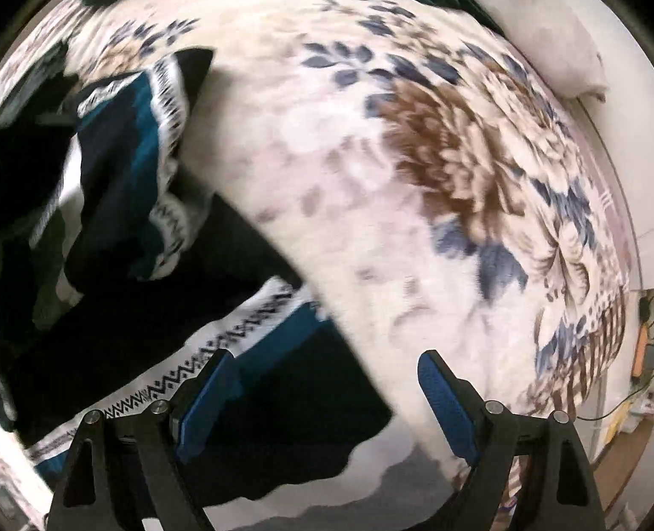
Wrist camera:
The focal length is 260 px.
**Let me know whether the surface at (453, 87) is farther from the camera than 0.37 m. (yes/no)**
No

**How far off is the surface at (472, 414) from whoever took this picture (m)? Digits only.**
0.062

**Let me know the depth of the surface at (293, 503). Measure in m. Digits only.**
0.106

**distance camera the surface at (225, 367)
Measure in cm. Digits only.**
10.1

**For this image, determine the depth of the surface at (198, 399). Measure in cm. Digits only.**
7.2

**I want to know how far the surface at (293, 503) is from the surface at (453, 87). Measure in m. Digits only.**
0.346

